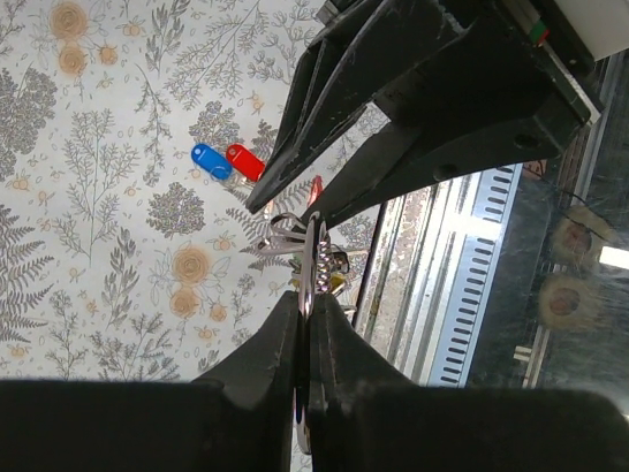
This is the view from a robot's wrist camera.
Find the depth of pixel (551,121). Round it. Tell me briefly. Around 0.14 metres.
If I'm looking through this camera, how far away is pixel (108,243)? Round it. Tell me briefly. I'd estimate 0.48 metres.
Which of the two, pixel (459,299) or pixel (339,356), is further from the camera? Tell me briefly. Pixel (459,299), I'd say.
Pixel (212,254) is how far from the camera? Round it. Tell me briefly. Its depth is about 0.48 metres.
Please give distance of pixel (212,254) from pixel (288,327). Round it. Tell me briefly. I get 0.39 metres.
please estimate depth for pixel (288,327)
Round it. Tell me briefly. Roughly 0.10 metres.
